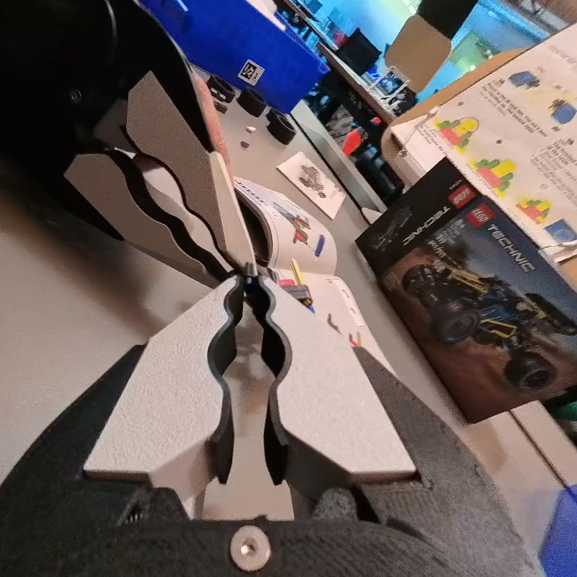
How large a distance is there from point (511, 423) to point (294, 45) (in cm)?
63.9

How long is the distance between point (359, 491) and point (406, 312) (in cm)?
38.0

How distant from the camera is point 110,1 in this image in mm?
137

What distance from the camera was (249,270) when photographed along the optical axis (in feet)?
0.550

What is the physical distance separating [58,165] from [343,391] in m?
0.166

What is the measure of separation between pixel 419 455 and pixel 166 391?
0.055 m

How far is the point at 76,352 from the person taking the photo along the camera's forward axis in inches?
5.63

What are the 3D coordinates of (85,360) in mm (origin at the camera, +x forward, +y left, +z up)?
(144, 94, -33)

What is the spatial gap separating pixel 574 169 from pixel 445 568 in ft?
1.865

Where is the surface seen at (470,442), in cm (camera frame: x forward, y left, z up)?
(34.7, -17.5, -15.4)

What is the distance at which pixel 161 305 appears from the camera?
0.634 feet

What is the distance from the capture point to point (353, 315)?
1.127 ft

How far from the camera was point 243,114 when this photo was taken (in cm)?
53.3

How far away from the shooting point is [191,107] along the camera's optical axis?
0.481 ft

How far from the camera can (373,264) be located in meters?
0.458

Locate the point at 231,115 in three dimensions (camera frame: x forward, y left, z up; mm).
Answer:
(490, 85, 241)

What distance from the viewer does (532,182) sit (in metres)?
0.485
